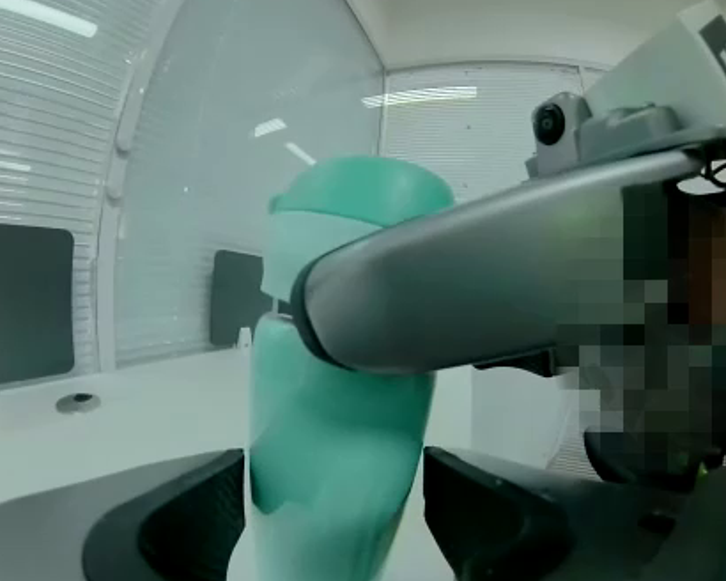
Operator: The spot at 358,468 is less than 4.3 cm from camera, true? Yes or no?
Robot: No.
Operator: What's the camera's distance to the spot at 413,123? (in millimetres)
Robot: Somewhere near 1479 mm.
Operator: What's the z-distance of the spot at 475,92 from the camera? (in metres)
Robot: Around 1.345 m.
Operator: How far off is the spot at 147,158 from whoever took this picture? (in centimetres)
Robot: About 42.8 cm from the camera.
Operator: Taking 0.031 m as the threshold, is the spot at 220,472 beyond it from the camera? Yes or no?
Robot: Yes.
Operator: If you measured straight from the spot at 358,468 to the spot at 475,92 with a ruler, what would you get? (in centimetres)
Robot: Just about 187.0 cm.
